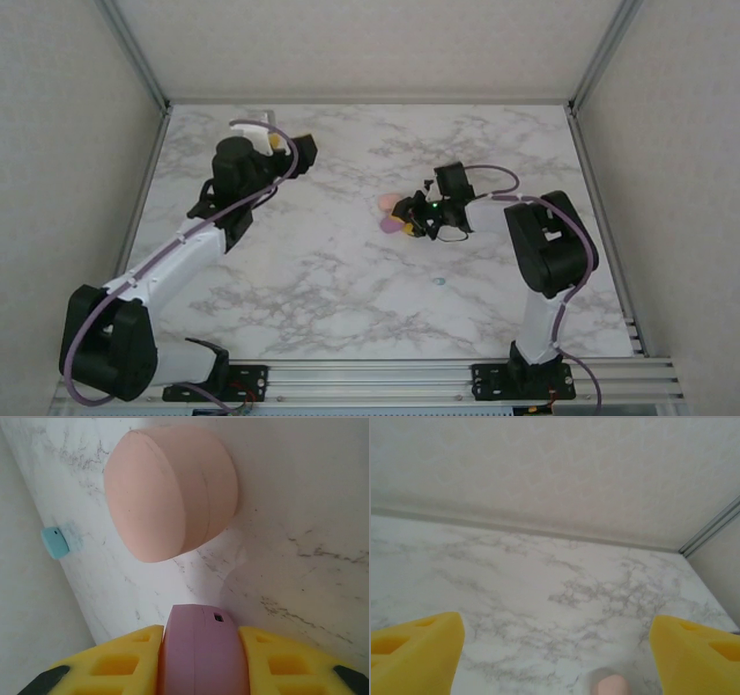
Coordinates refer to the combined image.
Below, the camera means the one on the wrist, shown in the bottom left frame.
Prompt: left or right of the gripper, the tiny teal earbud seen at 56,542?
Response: Left.

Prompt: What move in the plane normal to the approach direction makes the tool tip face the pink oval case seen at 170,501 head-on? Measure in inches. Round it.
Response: 0 inches to the left; 2 inches up.

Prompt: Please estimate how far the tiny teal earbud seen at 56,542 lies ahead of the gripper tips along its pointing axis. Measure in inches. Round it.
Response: Approximately 11 inches.

